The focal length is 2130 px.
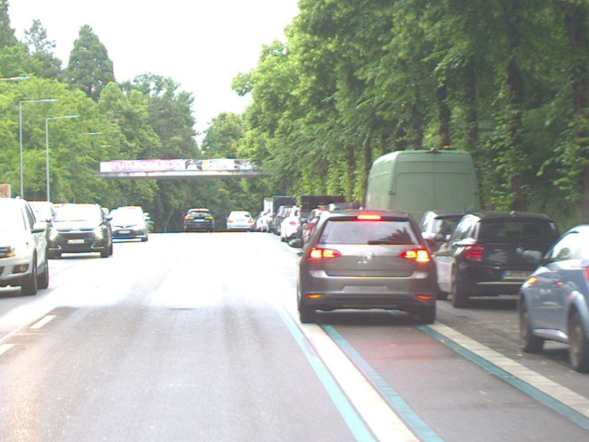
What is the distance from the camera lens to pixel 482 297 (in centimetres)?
3164

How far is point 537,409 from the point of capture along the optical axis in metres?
16.2

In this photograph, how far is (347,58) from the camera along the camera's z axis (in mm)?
69863

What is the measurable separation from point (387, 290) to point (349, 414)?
430 inches

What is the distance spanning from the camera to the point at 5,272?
35.7 metres

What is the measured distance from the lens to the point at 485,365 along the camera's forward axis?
20.1m

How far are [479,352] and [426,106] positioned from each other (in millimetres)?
48731

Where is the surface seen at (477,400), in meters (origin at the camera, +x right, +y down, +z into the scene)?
(1.43, 1.39, 16.71)

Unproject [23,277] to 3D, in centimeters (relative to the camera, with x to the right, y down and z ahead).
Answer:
(-453, 94, 3558)

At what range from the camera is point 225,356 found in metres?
21.1

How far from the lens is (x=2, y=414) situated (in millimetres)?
15352

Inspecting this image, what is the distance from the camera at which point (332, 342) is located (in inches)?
924

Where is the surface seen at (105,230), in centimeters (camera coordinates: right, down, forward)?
(-572, 28, 6438)

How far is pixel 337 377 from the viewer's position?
1898 centimetres

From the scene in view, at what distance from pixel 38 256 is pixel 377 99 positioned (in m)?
44.3

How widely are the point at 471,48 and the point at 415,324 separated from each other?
21670 millimetres
